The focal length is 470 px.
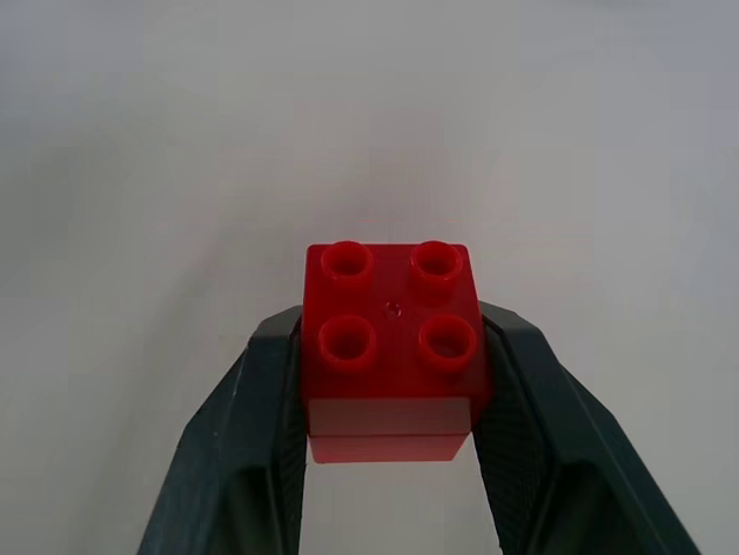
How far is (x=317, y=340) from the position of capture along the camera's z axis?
0.240 feet

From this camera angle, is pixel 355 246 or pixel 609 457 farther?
pixel 355 246

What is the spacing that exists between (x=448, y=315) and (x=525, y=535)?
0.03m

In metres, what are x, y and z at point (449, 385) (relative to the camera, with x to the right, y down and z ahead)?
(0.012, 0.017, 0.073)

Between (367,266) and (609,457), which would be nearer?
(609,457)

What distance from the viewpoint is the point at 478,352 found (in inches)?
2.98

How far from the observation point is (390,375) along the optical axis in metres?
0.07

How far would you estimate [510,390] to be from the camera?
6.7 centimetres

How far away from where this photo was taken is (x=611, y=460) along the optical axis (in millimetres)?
58

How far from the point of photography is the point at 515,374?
0.07m

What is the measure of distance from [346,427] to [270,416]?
2.4 cm

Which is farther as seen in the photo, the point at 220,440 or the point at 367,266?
the point at 367,266

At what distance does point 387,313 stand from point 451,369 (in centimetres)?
1.5

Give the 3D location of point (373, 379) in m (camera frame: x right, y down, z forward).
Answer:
(0.000, 0.016, 0.074)

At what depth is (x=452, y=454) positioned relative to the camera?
3.60 inches

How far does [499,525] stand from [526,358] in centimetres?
2.7

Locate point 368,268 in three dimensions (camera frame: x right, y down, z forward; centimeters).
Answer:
(0.0, -0.2, 8.1)

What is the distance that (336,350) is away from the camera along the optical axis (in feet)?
0.25

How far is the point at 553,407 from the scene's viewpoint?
0.203 ft

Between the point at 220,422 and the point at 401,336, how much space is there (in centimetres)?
3.1
